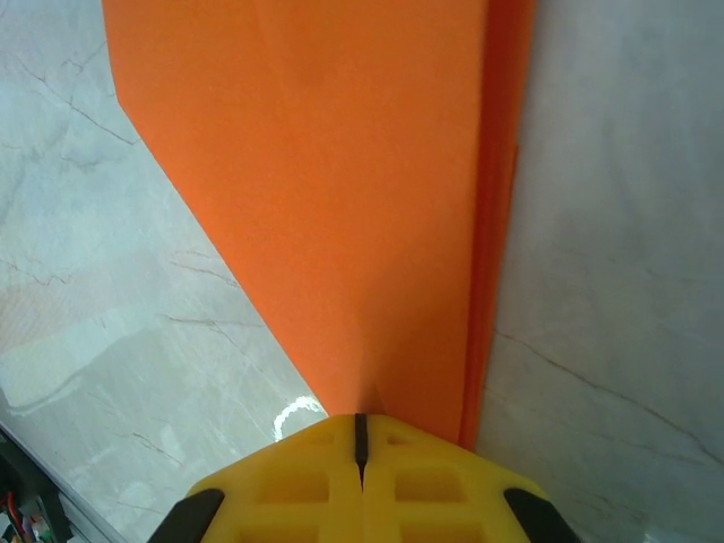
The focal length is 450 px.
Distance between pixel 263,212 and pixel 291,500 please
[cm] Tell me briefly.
The real-world distance between pixel 263,212 and pixel 291,500 is approximately 5.4 centimetres.
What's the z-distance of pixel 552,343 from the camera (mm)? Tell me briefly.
The range from the camera to pixel 552,343 is 65 millimetres.
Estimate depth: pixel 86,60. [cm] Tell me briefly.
From the lens, pixel 86,60 is about 11.3 centimetres away.
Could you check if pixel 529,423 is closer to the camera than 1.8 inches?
no
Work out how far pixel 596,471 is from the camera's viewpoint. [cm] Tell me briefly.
From the viewpoint of this photo, pixel 596,471 is 6.7 centimetres away.
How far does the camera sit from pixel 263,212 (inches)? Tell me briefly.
Pixel 263,212 lies at roughly 3.6 inches from the camera.
